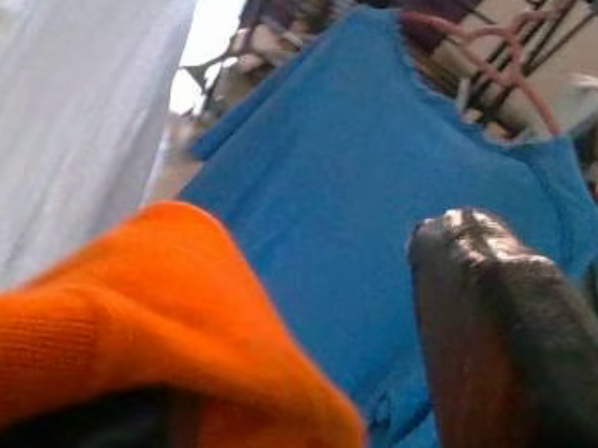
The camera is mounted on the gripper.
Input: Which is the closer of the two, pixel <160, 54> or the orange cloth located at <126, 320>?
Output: In the depth comparison of pixel <160, 54> and the orange cloth located at <126, 320>, the closer one is the orange cloth located at <126, 320>.
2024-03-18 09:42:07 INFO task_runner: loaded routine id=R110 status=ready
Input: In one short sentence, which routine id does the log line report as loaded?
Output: The log line reports the routine id R110.
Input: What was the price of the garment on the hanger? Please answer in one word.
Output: Unknown
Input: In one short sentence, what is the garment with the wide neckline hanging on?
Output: The garment is hanging on a clothes hanger.
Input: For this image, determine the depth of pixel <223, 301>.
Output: In this image, the depth of pixel <223, 301> is roughly 9 centimeters.
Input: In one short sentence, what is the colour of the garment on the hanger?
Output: The garment on the hanger is blue.
